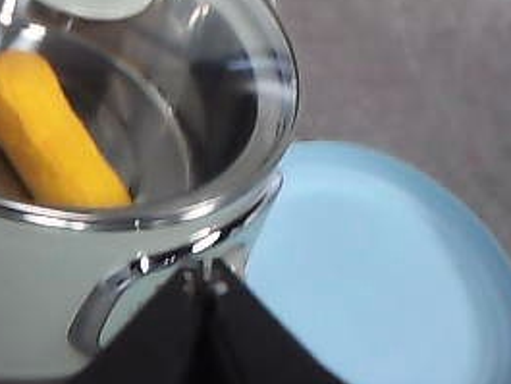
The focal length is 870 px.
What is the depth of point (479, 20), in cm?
81.9
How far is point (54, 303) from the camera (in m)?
0.335
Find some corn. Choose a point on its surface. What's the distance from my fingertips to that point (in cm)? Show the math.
Where the fingertips would meet: pixel (203, 287), depth ≈ 13.3 cm
Corn: pixel (43, 130), depth ≈ 42.3 cm
Ahead = object depth - fingertip depth = 42.3 - 13.3 = 29.0 cm
Right of the fingertips ≈ -7.7 cm
Down from the fingertips ≈ -1.8 cm
Distance = sqrt(ahead^2 + right^2 + down^2) = sqrt(29.0^2 + (-7.7)^2 + (-1.8)^2) = 30.1 cm
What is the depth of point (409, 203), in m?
0.588
